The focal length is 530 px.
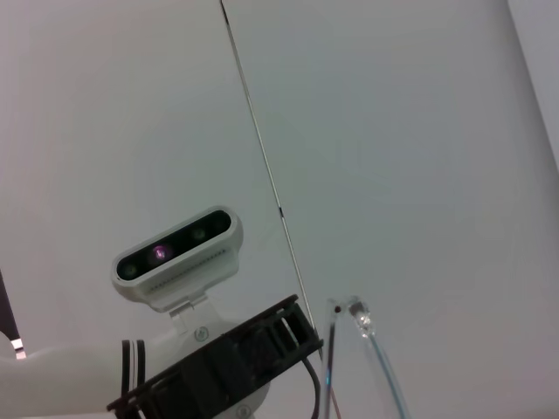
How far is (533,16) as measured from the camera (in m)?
0.646

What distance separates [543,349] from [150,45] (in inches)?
25.44

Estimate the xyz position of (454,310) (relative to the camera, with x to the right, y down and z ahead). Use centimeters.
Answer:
(22.3, 13.1, 70.3)

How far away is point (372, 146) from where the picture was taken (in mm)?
684

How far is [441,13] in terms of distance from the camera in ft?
2.224

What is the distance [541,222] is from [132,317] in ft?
1.798

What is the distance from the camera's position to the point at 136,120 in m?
0.669

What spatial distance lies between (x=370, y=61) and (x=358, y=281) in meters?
0.284

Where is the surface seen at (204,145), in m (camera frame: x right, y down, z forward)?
(-0.103, -0.084, 0.673)

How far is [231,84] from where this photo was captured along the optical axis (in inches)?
26.34

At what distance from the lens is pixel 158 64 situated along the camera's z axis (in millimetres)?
665

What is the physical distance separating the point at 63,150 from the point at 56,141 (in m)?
0.014

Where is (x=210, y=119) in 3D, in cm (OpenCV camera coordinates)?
(-9.5, -11.7, 67.1)

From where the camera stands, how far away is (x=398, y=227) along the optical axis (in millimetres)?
691

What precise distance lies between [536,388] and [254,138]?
1.650 ft

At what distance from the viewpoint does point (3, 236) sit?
26.43 inches

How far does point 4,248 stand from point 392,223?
0.494m

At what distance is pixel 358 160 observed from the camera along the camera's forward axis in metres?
0.684
